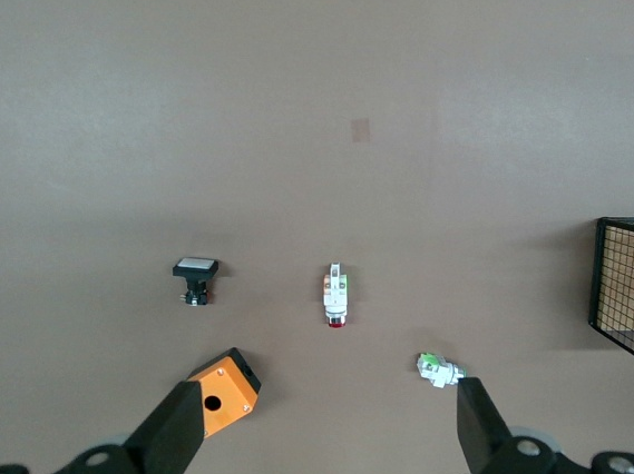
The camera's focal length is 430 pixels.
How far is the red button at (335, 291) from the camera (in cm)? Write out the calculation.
Real span ≈ 8.6 cm
Edge pixels: (335, 263), (335, 327)
Span in pixels = 327 − 263 = 64 px
Depth = focal length × real span / span in pixels = 430 × 8.6 / 64 = 57.8 cm
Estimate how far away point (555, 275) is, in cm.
60.0
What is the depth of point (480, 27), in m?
0.548
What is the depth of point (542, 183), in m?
0.580
